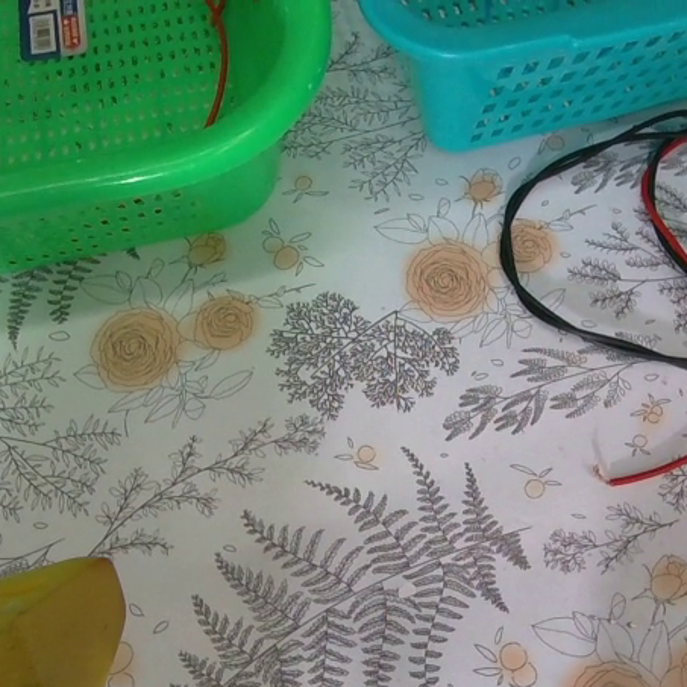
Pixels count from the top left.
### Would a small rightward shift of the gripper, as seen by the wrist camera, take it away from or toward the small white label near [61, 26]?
away from

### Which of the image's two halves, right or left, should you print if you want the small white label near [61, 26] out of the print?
right

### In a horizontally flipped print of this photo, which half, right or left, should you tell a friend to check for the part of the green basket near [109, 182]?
right

